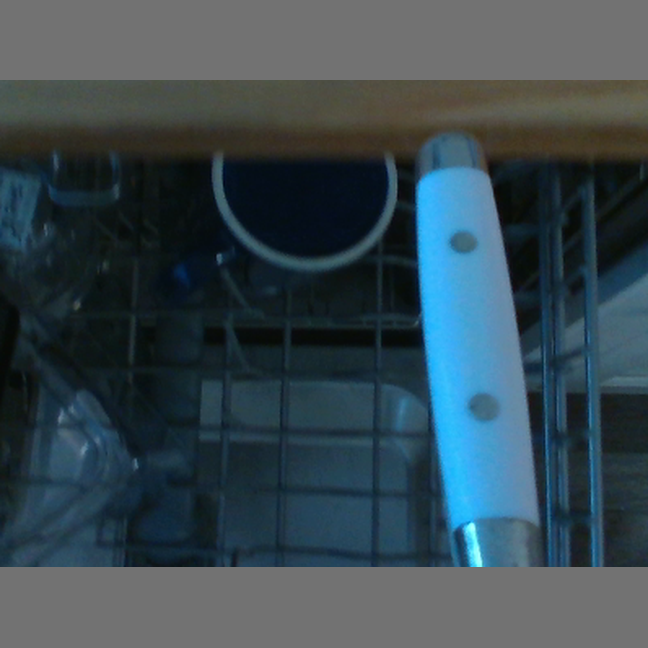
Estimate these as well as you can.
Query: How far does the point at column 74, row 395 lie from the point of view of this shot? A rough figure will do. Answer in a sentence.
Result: The point at column 74, row 395 has a depth from the camera of 17 inches.
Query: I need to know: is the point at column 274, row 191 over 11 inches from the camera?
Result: Yes.
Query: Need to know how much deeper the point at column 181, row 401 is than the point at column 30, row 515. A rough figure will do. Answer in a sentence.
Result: In this image, the point at column 181, row 401 is behind the point at column 30, row 515 by roughly 4 inches.
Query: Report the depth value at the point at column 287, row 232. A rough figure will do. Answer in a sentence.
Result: The point at column 287, row 232 is at a depth of 17 inches.
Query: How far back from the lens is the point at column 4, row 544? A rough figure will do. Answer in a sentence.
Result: Along the camera's viewing axis, the point at column 4, row 544 is 17 inches out.
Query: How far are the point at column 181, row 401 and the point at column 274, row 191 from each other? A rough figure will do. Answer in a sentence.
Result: A string stretched from the point at column 181, row 401 to the point at column 274, row 191 would measure 6 inches.
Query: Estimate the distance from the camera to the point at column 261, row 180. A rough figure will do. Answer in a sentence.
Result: The z-distance from the camera to the point at column 261, row 180 is 17 inches.
